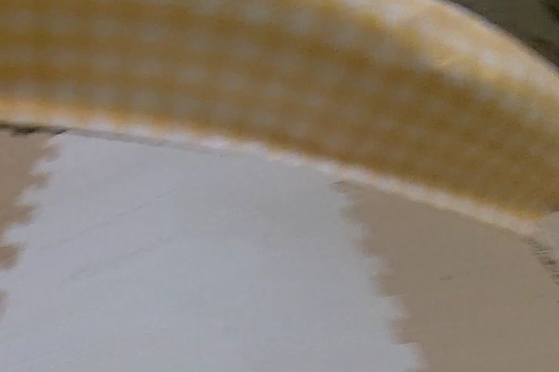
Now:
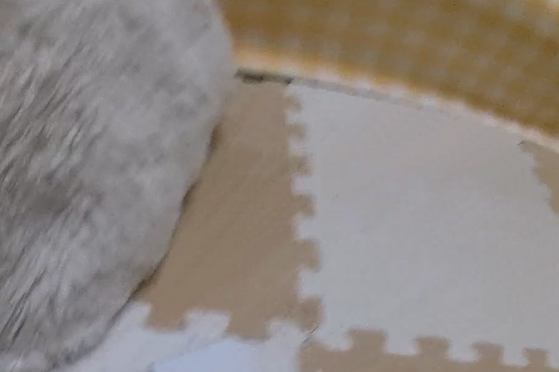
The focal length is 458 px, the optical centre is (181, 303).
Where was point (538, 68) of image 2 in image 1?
[347, 91]
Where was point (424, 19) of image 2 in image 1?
[197, 48]
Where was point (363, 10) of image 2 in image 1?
[129, 46]
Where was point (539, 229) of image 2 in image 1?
[333, 272]
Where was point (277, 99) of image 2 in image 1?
[36, 149]
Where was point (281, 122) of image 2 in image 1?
[27, 171]
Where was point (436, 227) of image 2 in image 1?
[170, 275]
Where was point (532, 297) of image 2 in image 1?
[300, 352]
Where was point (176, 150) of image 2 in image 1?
out of view
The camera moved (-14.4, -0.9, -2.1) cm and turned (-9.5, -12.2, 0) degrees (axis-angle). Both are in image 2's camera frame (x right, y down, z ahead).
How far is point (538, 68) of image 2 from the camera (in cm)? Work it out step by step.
Match in image 1: (347, 91)
Lens distortion: too large to triangulate
Depth ≈ 31.6 cm
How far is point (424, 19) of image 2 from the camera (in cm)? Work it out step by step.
Match in image 1: (197, 48)
Lens distortion: too large to triangulate
Depth ≈ 32.2 cm
